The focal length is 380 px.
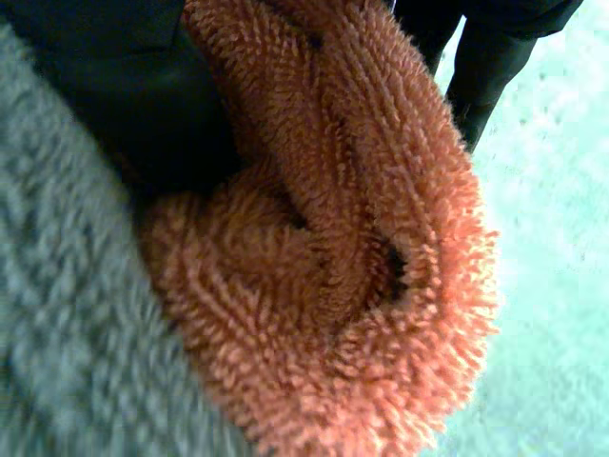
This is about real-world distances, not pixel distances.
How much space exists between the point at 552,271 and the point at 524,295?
5.4cm

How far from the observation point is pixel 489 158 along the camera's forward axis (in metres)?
0.531

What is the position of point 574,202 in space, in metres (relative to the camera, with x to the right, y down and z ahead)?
(0.397, -0.034, 0.539)

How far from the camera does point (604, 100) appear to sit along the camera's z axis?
0.546 metres

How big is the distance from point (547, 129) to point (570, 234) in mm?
157

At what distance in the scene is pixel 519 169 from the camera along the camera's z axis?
53.4cm

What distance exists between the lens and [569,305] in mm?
536

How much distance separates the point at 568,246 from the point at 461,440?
1.040 feet

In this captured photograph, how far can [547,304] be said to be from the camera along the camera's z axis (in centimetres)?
53.3

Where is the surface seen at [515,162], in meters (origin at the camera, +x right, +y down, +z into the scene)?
(0.307, -0.091, 0.534)

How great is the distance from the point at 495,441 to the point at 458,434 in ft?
0.183

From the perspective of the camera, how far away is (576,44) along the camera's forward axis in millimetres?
544

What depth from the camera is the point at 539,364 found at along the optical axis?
0.532 m

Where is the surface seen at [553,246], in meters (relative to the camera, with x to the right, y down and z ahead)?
(0.364, 0.030, 0.536)

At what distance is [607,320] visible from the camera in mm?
540

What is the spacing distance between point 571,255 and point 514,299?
107 mm

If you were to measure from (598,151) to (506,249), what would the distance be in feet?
0.662

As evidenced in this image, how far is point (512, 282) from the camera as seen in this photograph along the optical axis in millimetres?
530
